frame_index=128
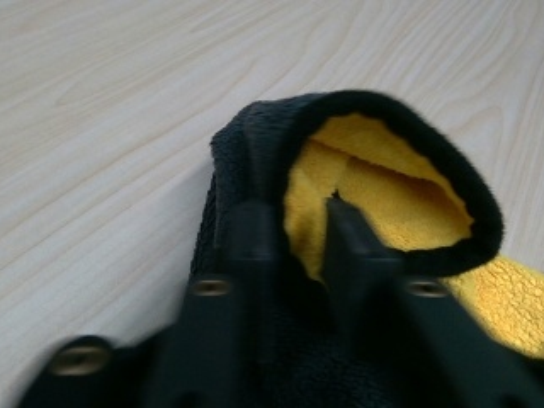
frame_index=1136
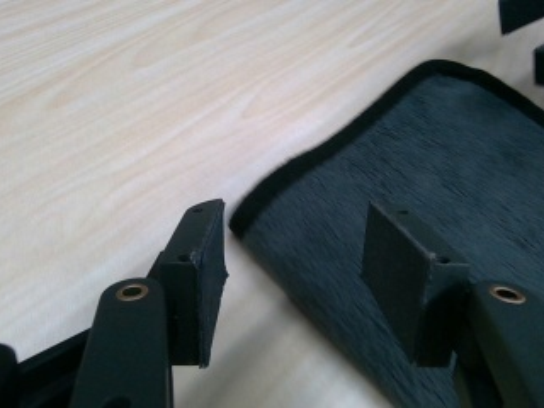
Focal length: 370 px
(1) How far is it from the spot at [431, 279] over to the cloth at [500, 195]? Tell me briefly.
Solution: Close to 14.2 centimetres.
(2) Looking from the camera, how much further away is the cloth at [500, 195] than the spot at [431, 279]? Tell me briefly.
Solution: Roughly 11.3 centimetres farther from the camera.
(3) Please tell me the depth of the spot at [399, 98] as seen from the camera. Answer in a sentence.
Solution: The camera is 21.7 centimetres from the spot at [399, 98].
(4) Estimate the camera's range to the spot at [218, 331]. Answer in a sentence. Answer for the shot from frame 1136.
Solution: I'd say 14.0 centimetres.
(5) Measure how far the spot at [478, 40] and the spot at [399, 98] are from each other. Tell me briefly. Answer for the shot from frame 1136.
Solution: Around 10.9 centimetres.
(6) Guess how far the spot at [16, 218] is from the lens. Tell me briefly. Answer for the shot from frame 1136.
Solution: 15.3 centimetres from the camera.
